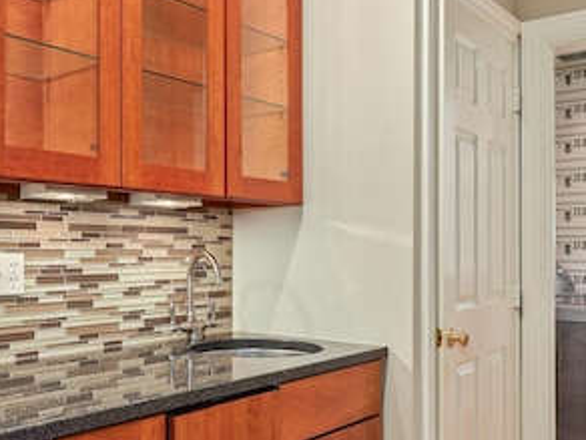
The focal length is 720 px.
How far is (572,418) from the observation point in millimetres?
3489

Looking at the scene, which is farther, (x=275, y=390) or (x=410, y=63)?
(x=410, y=63)

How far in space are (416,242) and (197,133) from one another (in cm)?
74

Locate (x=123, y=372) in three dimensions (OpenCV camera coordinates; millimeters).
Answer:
(-423, 378, 1765)

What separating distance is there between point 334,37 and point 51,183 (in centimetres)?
114

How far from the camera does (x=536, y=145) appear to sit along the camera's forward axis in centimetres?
292

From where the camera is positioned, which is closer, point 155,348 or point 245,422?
point 245,422

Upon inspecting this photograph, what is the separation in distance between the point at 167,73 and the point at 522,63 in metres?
1.64

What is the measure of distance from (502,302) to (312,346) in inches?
36.1

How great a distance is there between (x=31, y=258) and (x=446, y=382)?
1.35m

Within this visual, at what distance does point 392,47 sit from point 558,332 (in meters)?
1.86

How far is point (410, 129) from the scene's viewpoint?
7.30 feet

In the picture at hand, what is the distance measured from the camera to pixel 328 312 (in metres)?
2.39

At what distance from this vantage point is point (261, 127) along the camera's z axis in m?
2.28

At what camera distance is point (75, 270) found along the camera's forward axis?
202 centimetres

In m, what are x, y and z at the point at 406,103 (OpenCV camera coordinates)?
(0.34, -0.36, 2.24)

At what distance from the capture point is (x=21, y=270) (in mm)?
1854

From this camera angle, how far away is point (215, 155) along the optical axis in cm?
206

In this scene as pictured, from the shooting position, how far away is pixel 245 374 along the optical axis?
178 cm

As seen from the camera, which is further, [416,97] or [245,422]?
[416,97]

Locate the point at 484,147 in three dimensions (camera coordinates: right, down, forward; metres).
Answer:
(0.68, -0.26, 2.67)
